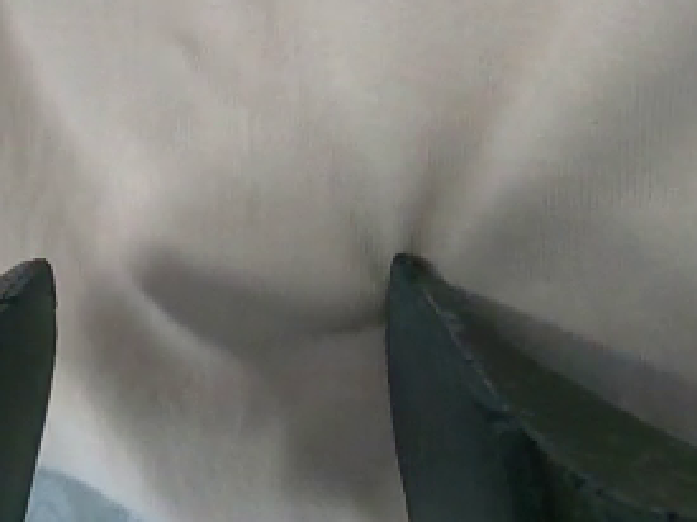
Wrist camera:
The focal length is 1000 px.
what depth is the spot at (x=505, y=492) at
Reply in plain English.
81 millimeters.

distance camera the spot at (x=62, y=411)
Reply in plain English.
Roughly 178 millimeters.

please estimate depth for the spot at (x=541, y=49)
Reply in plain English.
Somewhere near 123 millimeters.

